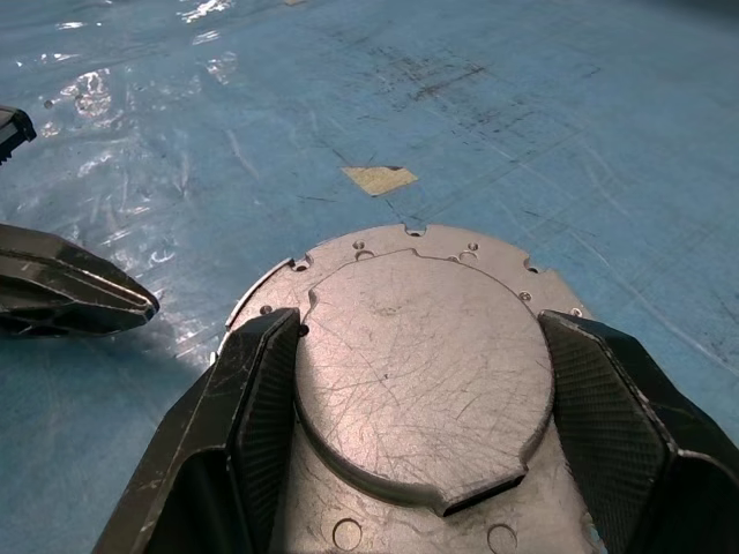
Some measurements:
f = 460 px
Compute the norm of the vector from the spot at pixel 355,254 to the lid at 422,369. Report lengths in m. 0.043 m
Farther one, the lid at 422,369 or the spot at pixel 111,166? The spot at pixel 111,166
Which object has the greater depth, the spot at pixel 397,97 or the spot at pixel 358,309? The spot at pixel 397,97
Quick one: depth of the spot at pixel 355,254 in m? 0.125 m
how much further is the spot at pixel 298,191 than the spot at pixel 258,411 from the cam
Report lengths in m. 0.140 m
